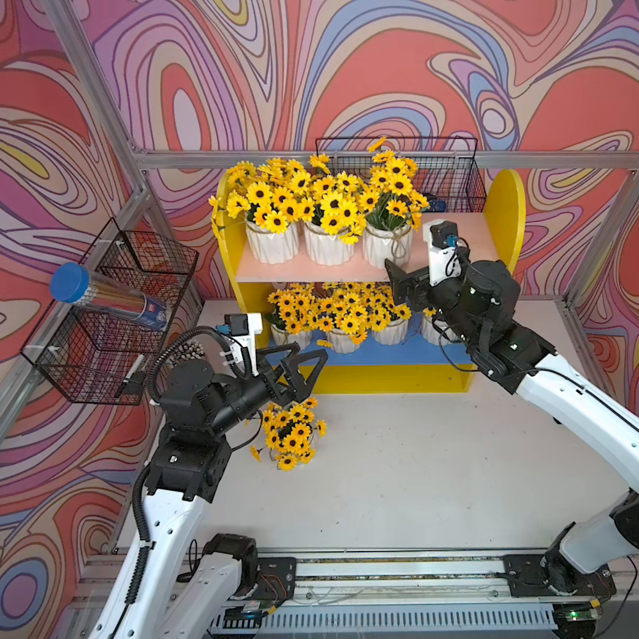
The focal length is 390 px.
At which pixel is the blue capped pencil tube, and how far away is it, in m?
(107, 296), 0.674 m
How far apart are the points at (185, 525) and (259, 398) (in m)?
0.180
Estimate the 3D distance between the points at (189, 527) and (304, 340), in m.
0.498
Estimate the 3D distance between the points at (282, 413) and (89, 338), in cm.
38.7
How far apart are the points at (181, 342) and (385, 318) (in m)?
0.475
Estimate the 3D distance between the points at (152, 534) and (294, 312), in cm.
48.2
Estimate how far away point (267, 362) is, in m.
0.601
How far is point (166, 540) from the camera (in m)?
0.435
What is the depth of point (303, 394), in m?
0.559
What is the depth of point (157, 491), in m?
0.463
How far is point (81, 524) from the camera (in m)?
0.757
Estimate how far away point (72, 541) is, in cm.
73.2
